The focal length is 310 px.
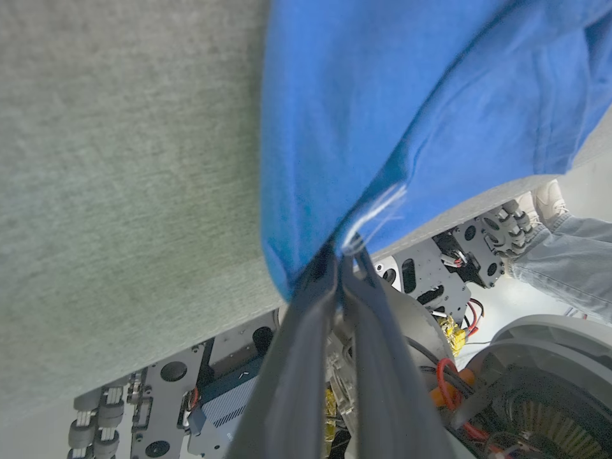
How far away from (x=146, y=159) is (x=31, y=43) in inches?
1.19

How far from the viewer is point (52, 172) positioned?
74 mm

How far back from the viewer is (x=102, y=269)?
93mm

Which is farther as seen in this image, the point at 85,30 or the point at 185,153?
the point at 185,153

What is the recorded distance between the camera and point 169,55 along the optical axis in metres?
0.069

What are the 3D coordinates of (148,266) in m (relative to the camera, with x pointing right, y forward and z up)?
(-0.049, 0.099, -0.011)

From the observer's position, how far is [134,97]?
7.1 cm

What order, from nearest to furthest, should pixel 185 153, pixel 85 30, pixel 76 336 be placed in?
pixel 85 30 → pixel 185 153 → pixel 76 336

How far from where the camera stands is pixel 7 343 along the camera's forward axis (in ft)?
0.308

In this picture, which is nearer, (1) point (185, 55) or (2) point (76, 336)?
(1) point (185, 55)

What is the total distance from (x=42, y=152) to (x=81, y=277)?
0.038 metres

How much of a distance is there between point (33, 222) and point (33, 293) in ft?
0.079

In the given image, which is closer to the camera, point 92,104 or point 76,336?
point 92,104

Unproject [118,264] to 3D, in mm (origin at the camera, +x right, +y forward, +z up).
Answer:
(-55, 94, -10)

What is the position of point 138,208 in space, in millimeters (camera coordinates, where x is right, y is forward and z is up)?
(-45, 87, 6)

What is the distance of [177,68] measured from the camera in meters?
0.071

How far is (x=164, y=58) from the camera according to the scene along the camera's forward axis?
2.72 inches

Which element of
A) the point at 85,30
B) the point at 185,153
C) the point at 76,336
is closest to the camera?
the point at 85,30

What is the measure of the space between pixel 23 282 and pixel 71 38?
2.53 inches

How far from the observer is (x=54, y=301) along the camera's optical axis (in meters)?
0.093

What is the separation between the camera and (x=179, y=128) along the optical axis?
0.078 metres
